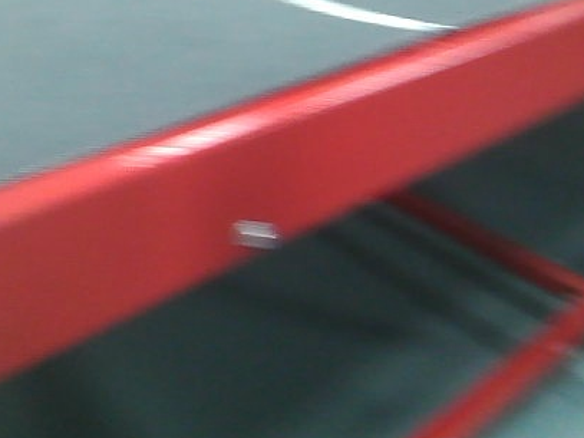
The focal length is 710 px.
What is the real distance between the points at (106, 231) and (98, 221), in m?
0.009
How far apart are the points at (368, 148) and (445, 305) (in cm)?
106.0
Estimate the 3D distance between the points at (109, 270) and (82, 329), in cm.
3.7
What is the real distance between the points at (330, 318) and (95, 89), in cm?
105.0
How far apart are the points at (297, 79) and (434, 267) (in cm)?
117.9
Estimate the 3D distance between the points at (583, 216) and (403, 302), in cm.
56.0
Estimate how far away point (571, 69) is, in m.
0.690
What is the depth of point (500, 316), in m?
1.429
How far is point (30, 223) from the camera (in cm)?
36.5
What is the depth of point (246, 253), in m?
0.472
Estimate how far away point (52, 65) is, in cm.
56.5
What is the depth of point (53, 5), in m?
0.739
